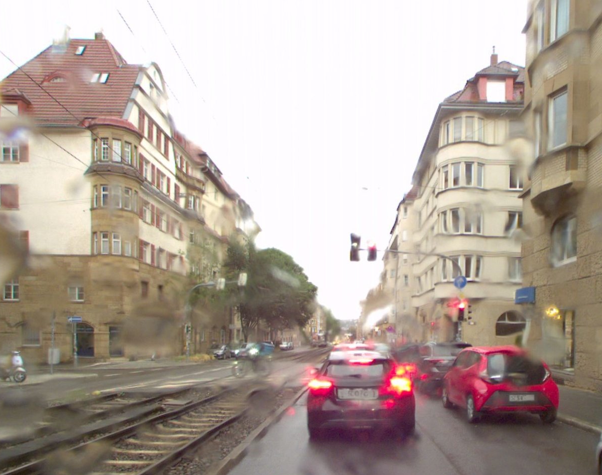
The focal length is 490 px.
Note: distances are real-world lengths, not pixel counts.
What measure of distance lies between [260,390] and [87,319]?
78.3ft

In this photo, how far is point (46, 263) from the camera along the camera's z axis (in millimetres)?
36770

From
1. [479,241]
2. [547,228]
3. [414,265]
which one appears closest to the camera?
[547,228]

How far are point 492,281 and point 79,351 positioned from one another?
29.9 metres

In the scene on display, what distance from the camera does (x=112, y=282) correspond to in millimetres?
35841

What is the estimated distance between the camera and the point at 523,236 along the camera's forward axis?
18.8 metres

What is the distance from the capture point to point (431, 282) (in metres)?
40.7

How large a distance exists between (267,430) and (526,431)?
14.7 ft

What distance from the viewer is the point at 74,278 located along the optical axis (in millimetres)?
36671

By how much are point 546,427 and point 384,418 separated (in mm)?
3225

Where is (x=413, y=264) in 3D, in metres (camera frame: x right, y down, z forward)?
(11.35, 2.68, 48.42)

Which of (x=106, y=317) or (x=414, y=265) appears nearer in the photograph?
(x=106, y=317)

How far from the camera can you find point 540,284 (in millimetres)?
16757

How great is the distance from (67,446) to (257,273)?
51637 mm

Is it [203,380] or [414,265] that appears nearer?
[203,380]

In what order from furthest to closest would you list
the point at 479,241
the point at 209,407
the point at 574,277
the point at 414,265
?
1. the point at 414,265
2. the point at 479,241
3. the point at 574,277
4. the point at 209,407

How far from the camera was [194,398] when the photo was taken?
546 inches

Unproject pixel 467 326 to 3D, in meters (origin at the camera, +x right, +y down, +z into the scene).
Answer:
(11.70, 6.08, 32.75)

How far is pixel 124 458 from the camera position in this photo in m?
6.91

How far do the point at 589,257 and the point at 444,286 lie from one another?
20763 mm

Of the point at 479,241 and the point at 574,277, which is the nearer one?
the point at 574,277

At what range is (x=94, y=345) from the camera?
3538cm

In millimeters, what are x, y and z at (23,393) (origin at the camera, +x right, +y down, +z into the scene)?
(-8187, 4626, 14686)
